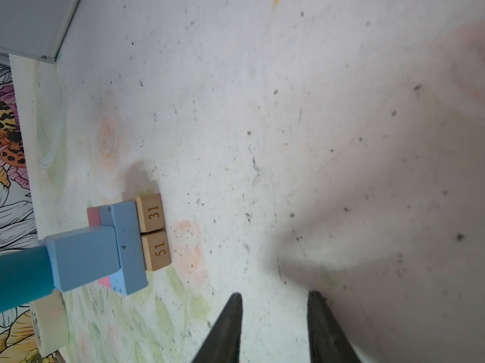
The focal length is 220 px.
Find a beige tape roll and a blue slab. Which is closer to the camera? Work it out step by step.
Beige tape roll: pixel (48, 312), depth ≈ 40.6 cm
Blue slab: pixel (117, 215), depth ≈ 14.8 cm
Comparison: 14.8 < 40.6
Closer: blue slab
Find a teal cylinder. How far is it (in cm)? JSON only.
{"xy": [21, 282], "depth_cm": 12.3}
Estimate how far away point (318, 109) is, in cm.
8.7
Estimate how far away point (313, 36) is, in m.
0.085
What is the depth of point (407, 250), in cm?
7.4
